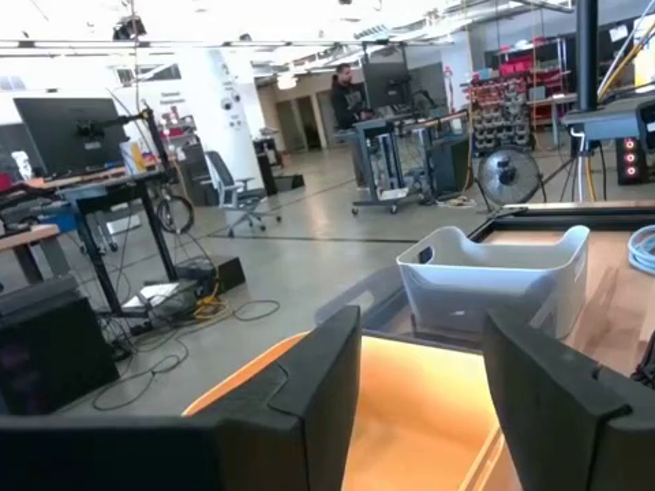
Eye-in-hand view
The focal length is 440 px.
Question: Give the vertical distance between the gripper's pointing direction and the yellow bin at [427, 443] in the hand-mounted camera view.
A) 20.9cm up
B) 20.9cm down
Answer: B

Question: Horizontally speaking, is the white bin at [467, 277] right of the tool tip?
A) No
B) Yes
Answer: B

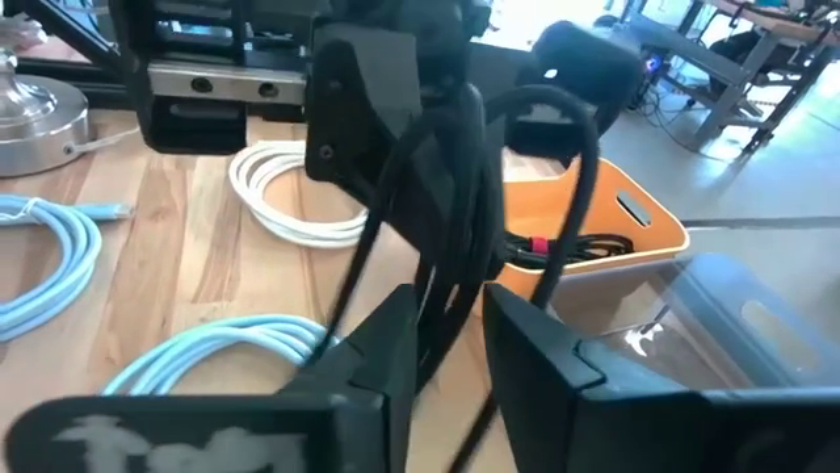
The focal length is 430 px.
Question: Horizontally speaking, is the yellow bin at [538, 199] right of the tool tip?
A) No
B) Yes
Answer: B

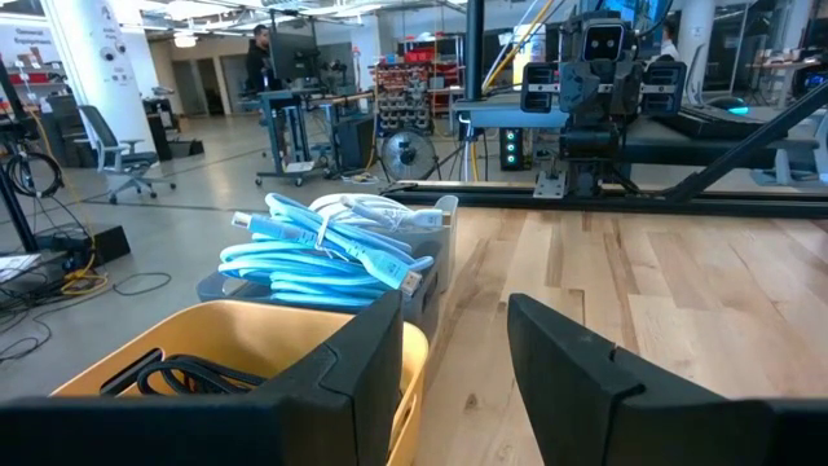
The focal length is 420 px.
Question: Horizontally speaking, is the yellow bin at [254, 337] right of the tool tip?
A) No
B) Yes
Answer: A

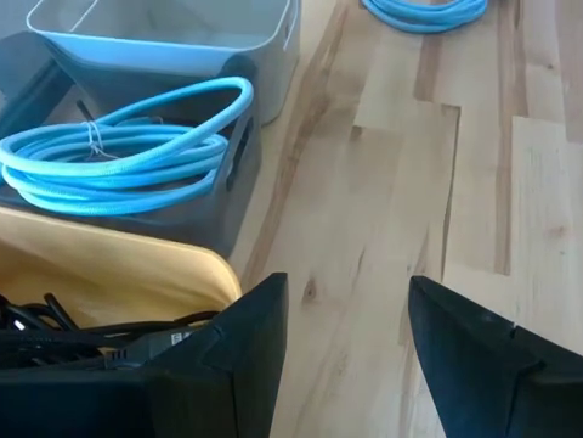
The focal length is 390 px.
Question: Horizontally speaking, is the white bin at [165, 23] right of the tool tip?
A) Yes
B) No
Answer: B

